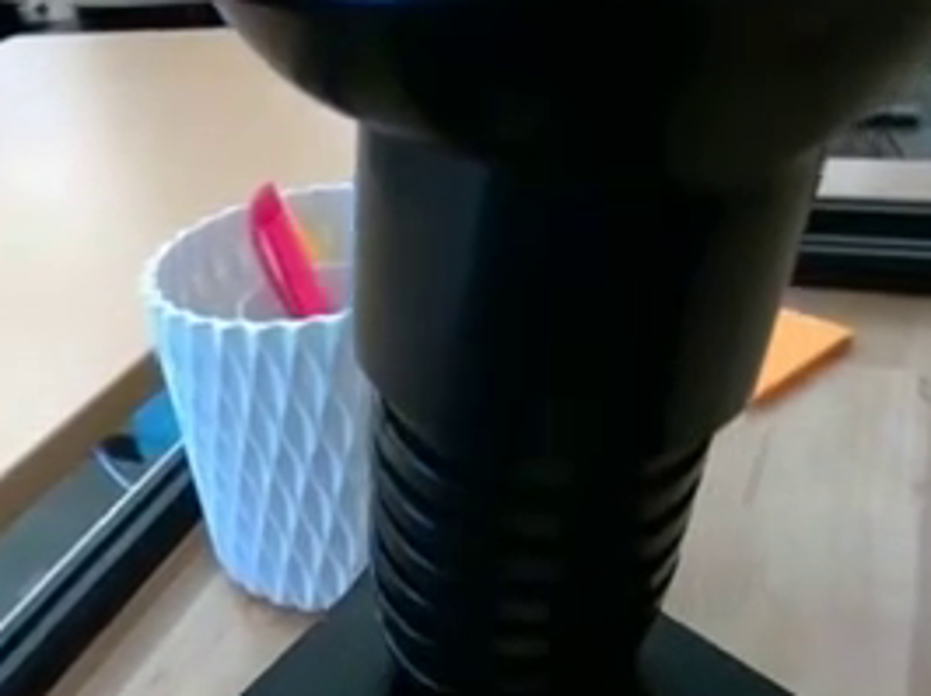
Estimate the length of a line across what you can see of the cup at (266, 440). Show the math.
True span ~ 13.1 cm
Edges: (250, 250), (281, 601)
Span in pixels = sqrt((281 - 250)**2 + (601 - 250)**2) = 352 px
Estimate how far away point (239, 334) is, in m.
0.349
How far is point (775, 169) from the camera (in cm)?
6.3
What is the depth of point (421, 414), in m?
0.074
